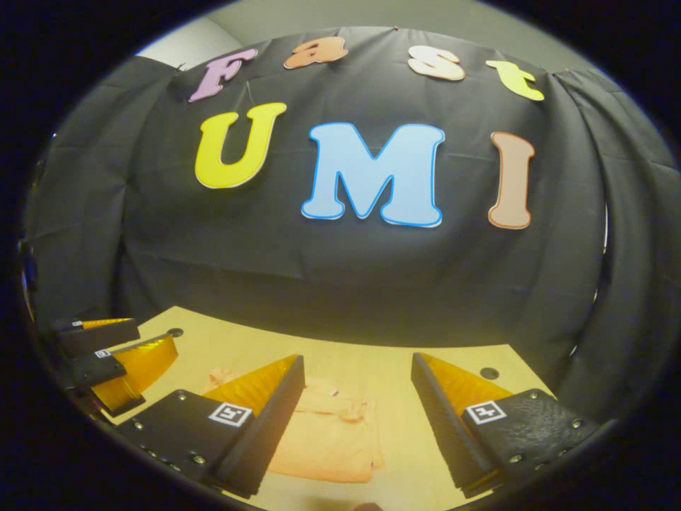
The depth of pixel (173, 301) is 27.2 inches.
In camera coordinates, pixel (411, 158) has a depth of 19.4 inches.
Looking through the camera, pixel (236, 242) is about 23.6 inches away.
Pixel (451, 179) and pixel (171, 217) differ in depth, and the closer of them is pixel (451, 179).
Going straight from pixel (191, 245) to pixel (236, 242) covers 7.8 inches.
